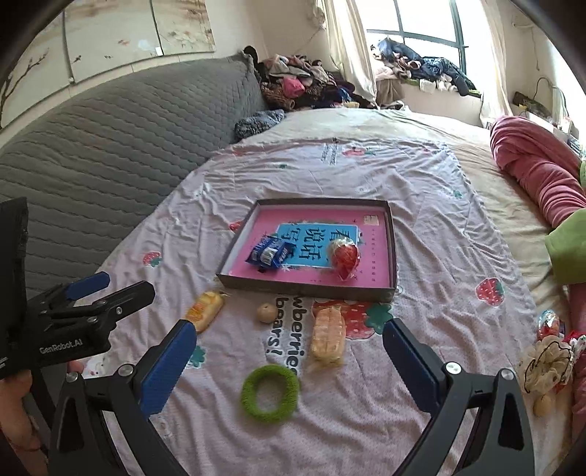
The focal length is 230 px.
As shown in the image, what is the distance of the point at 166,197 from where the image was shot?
0.784 metres

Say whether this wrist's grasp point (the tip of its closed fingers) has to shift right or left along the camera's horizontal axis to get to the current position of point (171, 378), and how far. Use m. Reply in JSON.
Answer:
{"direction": "left", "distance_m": 0.054}

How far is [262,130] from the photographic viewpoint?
3.750 feet

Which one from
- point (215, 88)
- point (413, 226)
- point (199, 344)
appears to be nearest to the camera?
point (199, 344)

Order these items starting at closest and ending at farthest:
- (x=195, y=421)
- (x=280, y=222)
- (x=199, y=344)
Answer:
(x=195, y=421) → (x=199, y=344) → (x=280, y=222)

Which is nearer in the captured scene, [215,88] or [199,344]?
[199,344]

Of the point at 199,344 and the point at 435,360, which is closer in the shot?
the point at 435,360

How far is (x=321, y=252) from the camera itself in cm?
41.4

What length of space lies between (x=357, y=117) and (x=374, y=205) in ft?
3.222

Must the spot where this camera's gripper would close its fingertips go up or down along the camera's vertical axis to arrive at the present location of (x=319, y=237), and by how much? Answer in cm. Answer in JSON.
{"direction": "up", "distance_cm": 7.4}

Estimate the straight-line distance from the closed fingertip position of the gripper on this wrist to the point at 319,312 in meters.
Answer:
0.190

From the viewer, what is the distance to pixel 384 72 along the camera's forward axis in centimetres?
166.2

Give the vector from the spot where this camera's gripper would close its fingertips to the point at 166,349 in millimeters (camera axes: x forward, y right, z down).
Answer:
(-49, -55, 4)

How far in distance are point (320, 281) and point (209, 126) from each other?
41.13 inches

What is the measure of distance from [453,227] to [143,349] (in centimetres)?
65.5

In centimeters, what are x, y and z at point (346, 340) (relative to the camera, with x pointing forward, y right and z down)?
(29.1, 7.7, 11.7)

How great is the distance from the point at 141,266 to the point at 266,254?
339 millimetres

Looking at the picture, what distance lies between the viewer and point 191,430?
8.38 inches

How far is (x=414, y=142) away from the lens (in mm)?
712

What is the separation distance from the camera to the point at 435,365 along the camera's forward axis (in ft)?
0.219

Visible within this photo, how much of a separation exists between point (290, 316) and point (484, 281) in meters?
0.354

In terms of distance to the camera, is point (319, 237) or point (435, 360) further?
point (319, 237)

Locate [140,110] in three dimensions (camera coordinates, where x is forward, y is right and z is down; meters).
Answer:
(0.598, -0.601, -0.577)

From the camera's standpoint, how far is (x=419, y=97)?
178.2cm

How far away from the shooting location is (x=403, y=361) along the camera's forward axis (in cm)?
8.6

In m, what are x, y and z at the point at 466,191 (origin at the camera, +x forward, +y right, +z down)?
(0.458, 0.479, -0.175)

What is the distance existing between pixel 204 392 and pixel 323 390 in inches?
6.50
